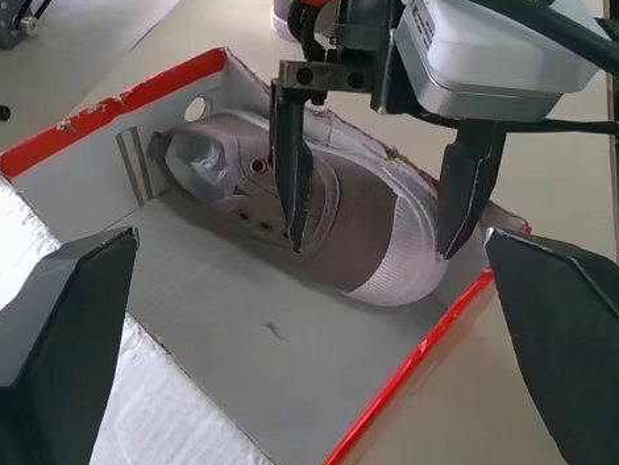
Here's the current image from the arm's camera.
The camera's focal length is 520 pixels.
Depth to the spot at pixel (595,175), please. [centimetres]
36.0
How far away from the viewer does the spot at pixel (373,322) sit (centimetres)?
27.8
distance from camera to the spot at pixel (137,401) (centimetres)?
16.8
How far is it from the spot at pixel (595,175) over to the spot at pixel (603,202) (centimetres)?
2.5
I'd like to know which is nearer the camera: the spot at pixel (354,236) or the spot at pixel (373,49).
spot at pixel (373,49)
